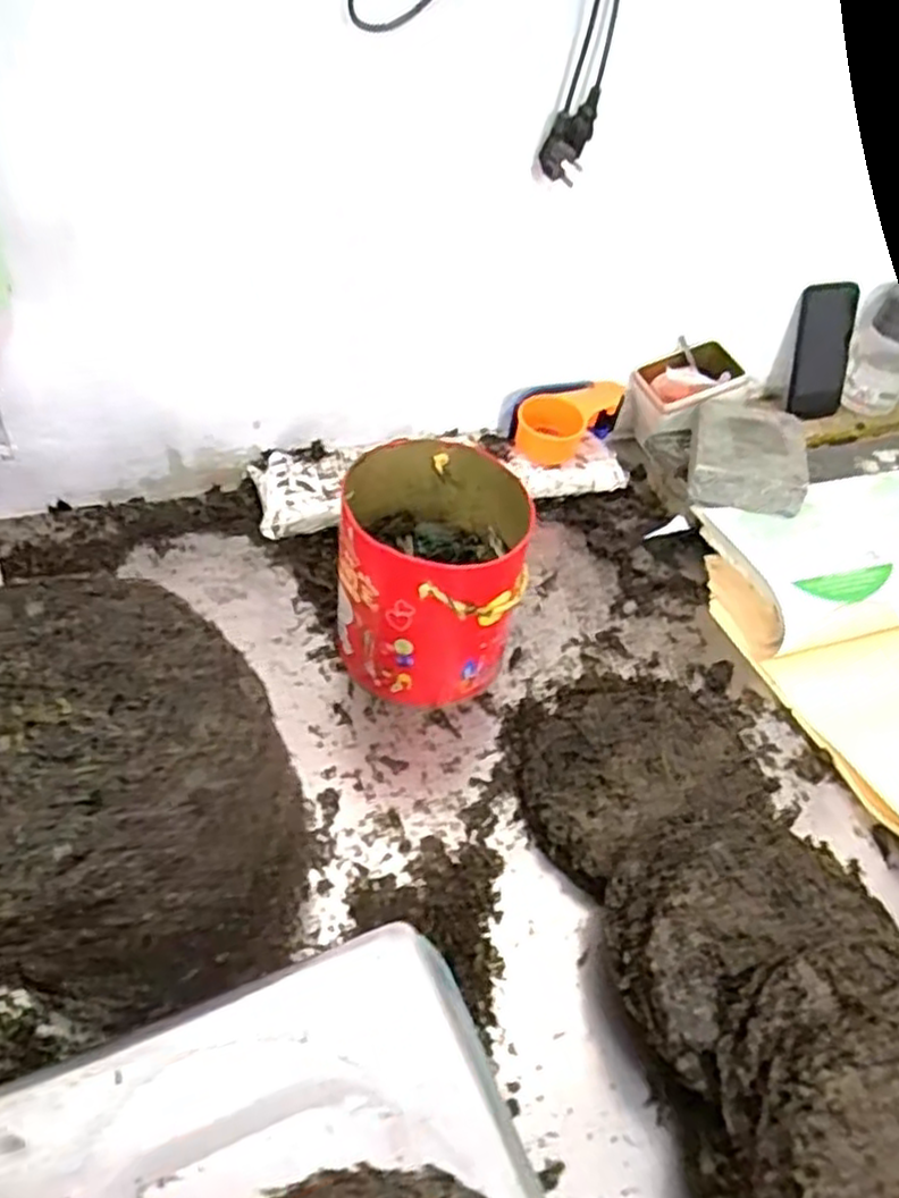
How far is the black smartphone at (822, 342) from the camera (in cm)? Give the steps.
Opposite edges: (831, 283), (812, 419)
Real size across the view ≈ 18.4 cm
Size in pixels = sqrt((831 - 812)^2 + (419 - 283)^2) = 137 px
Focal length ≈ 830 px
Distance = focal length * real size / size in pixels = 830 * 18.4 / 137 = 111.5 cm
